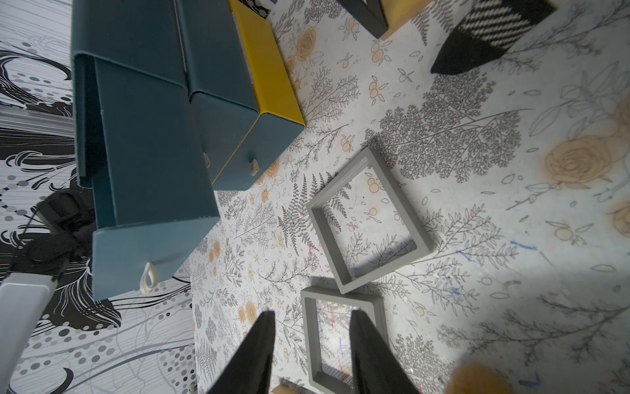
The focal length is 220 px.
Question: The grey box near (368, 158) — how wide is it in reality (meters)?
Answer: 0.11m

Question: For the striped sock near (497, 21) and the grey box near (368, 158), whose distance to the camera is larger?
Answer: the grey box

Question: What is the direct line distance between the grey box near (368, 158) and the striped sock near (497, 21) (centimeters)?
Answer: 12cm

